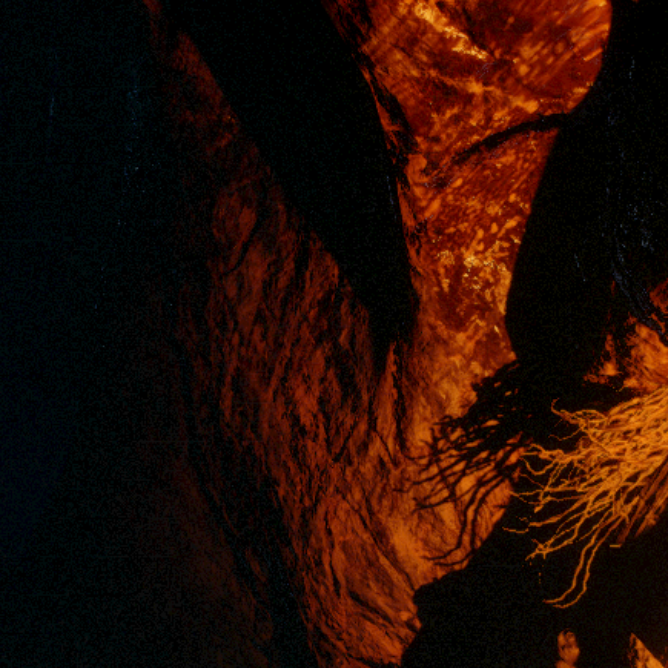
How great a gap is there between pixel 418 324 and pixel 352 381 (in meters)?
0.66

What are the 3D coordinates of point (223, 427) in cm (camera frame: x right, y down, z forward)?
(-73, 64, 330)

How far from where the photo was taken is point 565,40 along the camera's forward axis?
1.23 meters

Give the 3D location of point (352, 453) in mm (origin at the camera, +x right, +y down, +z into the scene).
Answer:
(98, 628, 2488)

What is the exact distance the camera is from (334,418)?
2635 millimetres

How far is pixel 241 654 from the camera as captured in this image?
3502mm

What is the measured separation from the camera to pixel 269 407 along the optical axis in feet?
9.81

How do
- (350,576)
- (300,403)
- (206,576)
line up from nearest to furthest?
(350,576)
(300,403)
(206,576)

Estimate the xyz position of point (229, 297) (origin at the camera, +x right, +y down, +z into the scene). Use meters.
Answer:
(-0.65, -0.21, 3.21)

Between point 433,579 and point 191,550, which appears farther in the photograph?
point 191,550

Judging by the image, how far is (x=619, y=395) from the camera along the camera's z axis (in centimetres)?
146

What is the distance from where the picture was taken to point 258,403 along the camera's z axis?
3.06 metres

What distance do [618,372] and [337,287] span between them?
1.57 metres

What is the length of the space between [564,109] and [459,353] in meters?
0.93

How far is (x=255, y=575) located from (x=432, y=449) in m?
1.93

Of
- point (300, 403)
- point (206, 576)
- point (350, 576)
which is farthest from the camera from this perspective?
point (206, 576)

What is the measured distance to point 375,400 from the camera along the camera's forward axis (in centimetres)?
241

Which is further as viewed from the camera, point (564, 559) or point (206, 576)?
point (206, 576)

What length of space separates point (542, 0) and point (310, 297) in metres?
1.87

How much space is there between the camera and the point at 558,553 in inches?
73.6

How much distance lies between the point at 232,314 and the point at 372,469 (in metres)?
1.40

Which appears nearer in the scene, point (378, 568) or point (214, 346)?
point (378, 568)

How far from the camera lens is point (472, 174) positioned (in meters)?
1.59
